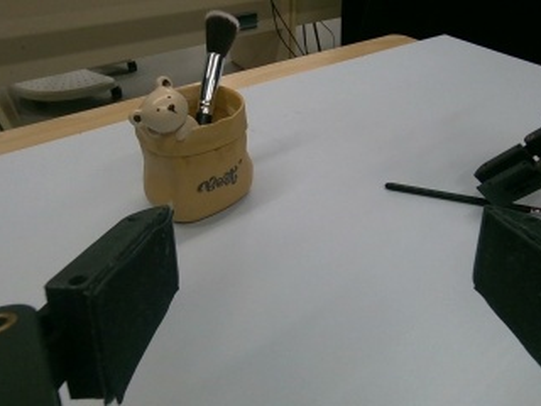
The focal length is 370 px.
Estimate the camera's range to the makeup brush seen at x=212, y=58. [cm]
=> Around 27.5 centimeters.
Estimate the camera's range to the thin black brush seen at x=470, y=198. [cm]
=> Around 29.1 centimeters.
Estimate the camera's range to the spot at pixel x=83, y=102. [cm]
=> Around 181.6 centimeters.
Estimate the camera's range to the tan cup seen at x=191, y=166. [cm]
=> Around 25.2 centimeters.
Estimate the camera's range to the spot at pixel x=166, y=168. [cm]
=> Around 25.3 centimeters.
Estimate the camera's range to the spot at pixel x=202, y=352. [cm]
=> Around 20.4 centimeters.
